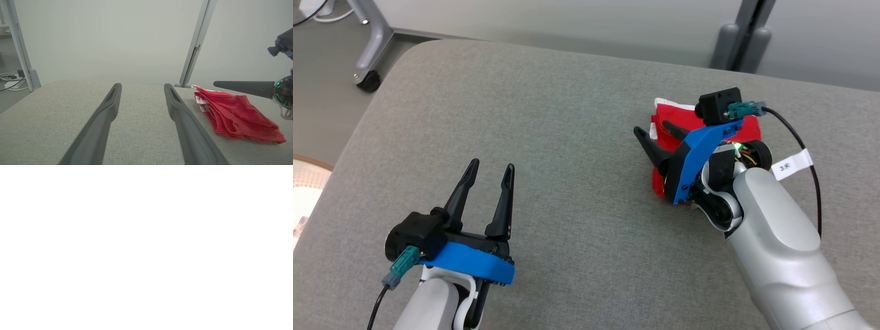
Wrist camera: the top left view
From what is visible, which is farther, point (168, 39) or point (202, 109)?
point (168, 39)

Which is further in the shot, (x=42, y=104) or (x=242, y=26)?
(x=242, y=26)

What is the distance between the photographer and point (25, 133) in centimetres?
21.1

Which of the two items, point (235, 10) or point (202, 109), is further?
point (235, 10)

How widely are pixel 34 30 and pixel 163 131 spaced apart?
86.4 cm

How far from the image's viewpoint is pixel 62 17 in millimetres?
586

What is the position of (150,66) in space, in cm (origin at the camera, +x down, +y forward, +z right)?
(-8.1, 71.8, 2.5)

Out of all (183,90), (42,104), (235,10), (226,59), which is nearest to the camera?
(42,104)

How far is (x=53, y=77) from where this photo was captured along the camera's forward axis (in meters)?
0.75

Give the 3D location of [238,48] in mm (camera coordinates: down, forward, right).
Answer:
(-184, 669, 558)

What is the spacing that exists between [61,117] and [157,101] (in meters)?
0.25

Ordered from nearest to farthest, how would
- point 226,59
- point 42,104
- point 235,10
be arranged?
1. point 42,104
2. point 235,10
3. point 226,59

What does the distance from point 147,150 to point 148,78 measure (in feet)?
1.87

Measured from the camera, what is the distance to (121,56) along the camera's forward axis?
689 mm

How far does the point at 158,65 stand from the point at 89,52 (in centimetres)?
43.0

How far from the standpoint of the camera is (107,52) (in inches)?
26.67

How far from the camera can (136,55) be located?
68.6 cm

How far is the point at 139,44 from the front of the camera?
25.86 inches

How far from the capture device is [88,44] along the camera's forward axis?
65.3cm

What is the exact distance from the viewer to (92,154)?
2.07 inches

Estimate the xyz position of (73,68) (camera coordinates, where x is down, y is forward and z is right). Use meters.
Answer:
(-0.061, 0.724, -0.477)

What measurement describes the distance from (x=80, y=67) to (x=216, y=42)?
0.85 metres

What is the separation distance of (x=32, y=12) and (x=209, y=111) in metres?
0.93
